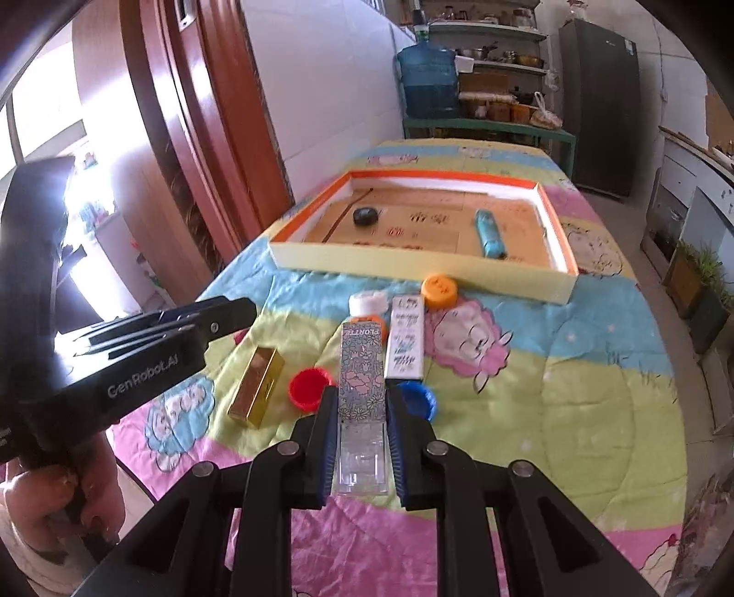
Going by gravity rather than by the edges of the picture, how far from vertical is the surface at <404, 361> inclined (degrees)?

About 89 degrees.

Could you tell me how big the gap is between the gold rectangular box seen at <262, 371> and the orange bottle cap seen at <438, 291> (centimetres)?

About 11.9 cm.

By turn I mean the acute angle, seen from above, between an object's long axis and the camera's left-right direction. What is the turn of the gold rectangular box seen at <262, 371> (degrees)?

About 78 degrees.

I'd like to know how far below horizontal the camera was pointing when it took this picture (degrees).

About 42 degrees.

